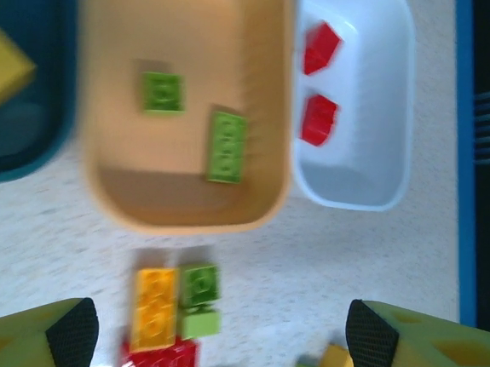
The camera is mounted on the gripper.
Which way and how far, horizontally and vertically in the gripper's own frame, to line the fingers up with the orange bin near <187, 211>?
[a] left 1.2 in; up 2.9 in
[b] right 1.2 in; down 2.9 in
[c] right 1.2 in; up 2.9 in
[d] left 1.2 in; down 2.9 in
d
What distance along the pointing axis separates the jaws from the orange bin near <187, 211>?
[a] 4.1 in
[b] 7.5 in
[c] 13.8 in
b
